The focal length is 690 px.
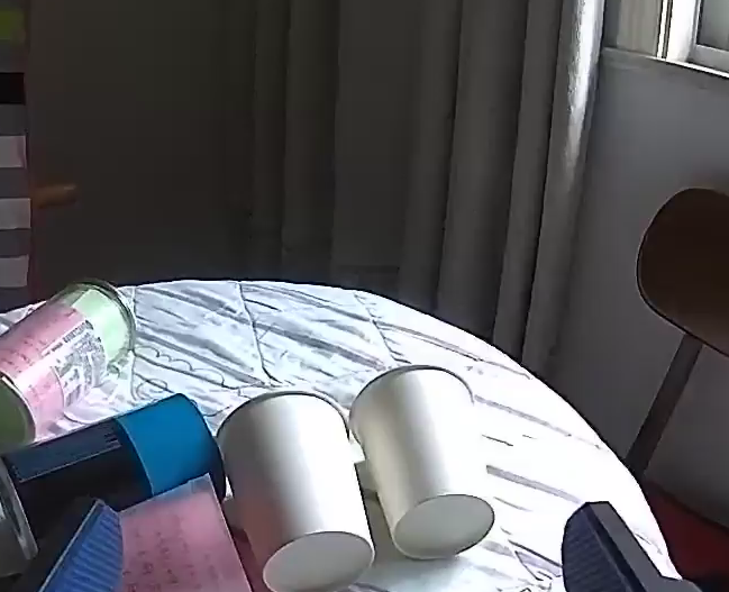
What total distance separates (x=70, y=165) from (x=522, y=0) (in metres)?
1.00

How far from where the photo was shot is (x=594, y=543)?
0.10m

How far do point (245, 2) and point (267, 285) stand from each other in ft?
3.20

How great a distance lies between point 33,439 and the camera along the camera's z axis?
14.62 inches

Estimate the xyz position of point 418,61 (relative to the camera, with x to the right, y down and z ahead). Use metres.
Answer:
(0.085, -0.364, 1.033)

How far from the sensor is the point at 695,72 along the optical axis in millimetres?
774

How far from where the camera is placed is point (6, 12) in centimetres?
96.4

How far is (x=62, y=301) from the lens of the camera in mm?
435

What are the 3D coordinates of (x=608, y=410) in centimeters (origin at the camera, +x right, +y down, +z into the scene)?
(35.9, 16.5, 96.8)

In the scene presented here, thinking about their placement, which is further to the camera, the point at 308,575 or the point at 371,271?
the point at 371,271

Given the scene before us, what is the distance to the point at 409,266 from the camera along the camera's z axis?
1120 mm

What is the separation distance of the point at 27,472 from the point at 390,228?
37.03 inches

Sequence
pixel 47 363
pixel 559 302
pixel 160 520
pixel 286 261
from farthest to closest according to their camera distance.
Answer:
pixel 286 261 > pixel 559 302 > pixel 47 363 > pixel 160 520

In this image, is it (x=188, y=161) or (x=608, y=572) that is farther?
(x=188, y=161)

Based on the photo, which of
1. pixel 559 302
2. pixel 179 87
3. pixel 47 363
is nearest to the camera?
pixel 47 363

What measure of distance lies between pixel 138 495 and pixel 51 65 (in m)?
1.01

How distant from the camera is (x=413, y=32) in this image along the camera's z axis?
3.407 feet

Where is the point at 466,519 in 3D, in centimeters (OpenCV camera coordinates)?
(4.9, 10.6, 31.8)

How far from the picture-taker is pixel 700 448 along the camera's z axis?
83.6 centimetres

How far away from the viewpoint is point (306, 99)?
122.8 centimetres

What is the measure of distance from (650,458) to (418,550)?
2.171 feet

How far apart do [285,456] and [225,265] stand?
1.37 metres
